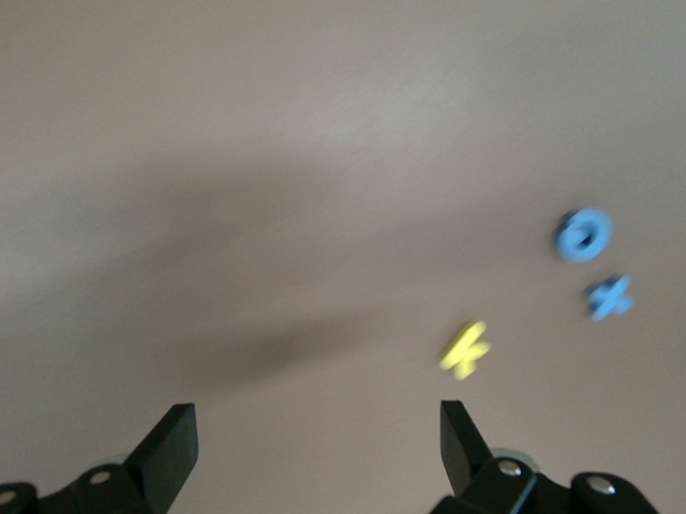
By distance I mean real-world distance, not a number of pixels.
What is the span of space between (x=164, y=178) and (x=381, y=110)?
12.8cm

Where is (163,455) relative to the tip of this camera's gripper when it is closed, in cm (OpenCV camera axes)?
(-4.3, -0.1, -4.2)

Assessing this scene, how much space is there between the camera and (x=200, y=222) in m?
0.238

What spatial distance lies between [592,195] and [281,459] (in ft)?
0.880

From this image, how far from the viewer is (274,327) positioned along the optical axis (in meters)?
0.257

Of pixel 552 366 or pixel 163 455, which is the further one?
pixel 552 366

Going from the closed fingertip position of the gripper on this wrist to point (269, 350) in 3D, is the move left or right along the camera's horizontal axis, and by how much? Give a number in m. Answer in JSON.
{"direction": "left", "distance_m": 0.037}

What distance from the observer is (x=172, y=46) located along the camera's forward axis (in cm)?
21.7

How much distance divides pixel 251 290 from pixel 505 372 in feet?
0.591

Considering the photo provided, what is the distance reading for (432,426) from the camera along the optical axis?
0.287m

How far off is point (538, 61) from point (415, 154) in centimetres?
9.0

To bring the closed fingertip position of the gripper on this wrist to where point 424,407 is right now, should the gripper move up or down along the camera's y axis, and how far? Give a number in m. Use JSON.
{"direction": "down", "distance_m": 0.042}

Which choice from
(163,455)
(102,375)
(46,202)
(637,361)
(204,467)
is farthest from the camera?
(637,361)

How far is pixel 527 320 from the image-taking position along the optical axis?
0.278 m

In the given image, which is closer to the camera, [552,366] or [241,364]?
[241,364]

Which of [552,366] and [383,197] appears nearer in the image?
[383,197]

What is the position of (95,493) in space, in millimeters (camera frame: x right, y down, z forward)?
(-59, 56, 97)

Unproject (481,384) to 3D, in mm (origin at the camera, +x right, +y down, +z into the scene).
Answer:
(94, 87, 284)

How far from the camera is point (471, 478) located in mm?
112

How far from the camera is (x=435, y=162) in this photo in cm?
24.7

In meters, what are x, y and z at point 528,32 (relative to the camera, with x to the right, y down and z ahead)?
(0.106, -0.130, 0.237)

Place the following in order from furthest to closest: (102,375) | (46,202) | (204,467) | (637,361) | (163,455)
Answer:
(637,361)
(204,467)
(102,375)
(46,202)
(163,455)

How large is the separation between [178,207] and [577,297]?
26.1 centimetres

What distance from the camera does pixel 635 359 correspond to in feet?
0.966

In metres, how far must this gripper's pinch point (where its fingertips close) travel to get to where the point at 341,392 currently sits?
0.113

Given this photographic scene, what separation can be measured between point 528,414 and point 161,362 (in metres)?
0.252

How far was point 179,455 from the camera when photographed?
0.436 feet
